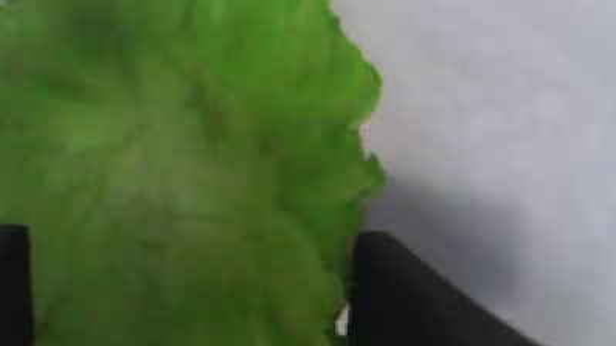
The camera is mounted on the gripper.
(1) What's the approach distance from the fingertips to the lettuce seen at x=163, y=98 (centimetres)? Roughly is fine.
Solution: 4 cm
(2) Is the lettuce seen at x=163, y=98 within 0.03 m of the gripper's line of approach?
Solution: yes
